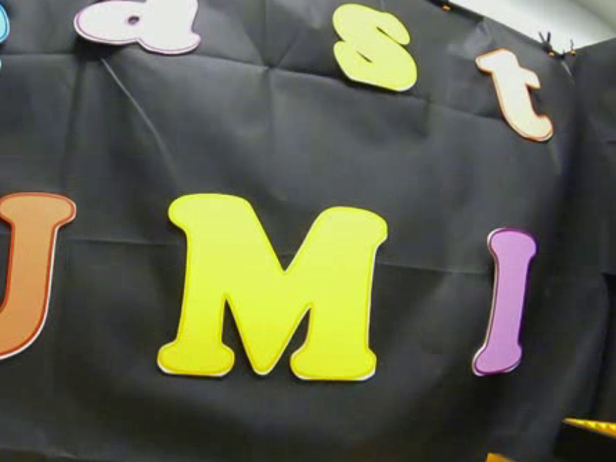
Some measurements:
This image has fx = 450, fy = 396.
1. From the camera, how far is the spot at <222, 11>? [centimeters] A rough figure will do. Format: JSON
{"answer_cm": 75}
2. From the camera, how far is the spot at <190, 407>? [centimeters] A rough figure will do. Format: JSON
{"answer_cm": 56}
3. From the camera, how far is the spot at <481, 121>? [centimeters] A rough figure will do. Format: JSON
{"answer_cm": 87}
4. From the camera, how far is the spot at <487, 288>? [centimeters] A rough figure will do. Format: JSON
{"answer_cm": 77}
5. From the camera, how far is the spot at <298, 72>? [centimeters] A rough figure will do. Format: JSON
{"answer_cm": 76}
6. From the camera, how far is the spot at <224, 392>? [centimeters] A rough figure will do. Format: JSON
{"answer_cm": 59}
